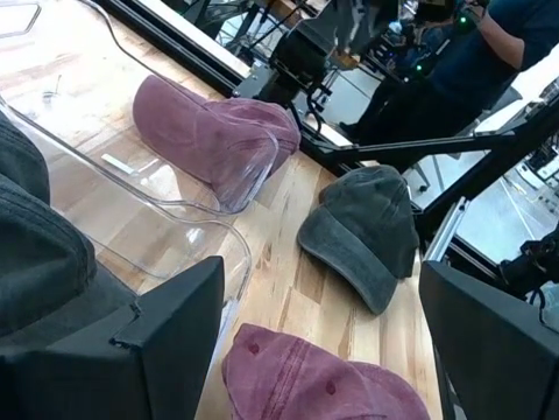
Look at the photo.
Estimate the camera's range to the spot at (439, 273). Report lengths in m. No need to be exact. 0.09
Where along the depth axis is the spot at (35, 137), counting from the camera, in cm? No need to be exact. 37
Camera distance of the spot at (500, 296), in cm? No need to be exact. 8
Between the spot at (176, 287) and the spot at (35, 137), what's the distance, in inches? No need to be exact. 14
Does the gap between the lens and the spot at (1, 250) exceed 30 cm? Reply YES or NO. NO
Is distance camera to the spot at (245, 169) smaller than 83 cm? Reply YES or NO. YES
